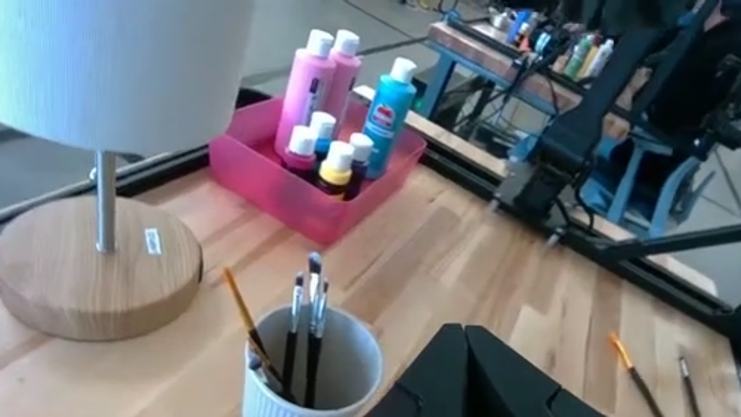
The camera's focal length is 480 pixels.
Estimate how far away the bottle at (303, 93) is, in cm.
61.5
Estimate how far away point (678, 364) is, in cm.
62.7
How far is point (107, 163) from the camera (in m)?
0.33
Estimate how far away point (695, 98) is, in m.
1.60
